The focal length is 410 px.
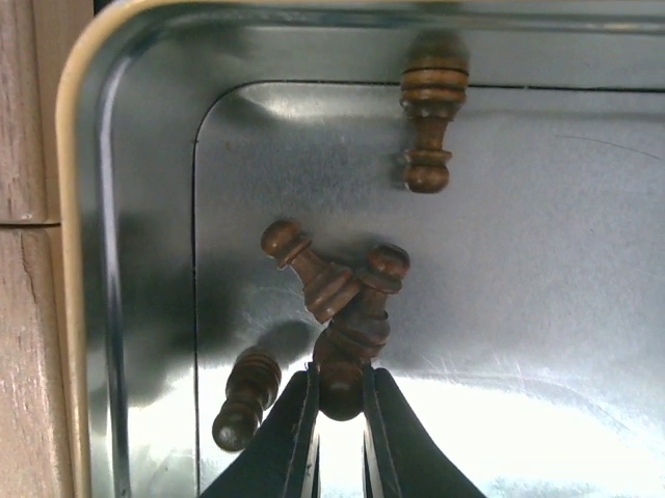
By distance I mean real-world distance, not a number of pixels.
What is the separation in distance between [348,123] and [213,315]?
65 millimetres

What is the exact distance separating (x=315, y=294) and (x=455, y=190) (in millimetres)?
46

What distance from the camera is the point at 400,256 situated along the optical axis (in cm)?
10.8

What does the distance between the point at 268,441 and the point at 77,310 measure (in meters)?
0.036

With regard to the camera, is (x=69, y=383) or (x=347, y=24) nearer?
(x=347, y=24)

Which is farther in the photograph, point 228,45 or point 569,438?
point 569,438

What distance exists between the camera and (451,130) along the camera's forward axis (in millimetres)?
104

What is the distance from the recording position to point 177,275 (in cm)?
10.1

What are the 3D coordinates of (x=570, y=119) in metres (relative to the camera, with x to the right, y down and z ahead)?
(0.062, -0.033, 0.102)

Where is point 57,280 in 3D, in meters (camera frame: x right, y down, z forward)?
(-0.066, 0.007, 0.099)

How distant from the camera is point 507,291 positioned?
0.111 metres

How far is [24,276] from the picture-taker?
0.310 feet

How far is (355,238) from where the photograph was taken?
11.1 cm

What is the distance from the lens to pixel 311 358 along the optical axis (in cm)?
11.7

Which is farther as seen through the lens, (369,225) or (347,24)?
(369,225)

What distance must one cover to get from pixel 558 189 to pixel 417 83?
4.9 centimetres

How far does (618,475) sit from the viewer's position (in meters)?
0.118

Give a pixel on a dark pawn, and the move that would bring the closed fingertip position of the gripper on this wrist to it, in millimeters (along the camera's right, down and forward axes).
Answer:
(364, 316), offset (7, -16, 11)

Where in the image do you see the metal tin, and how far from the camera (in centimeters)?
(73, 206), 5.9 centimeters
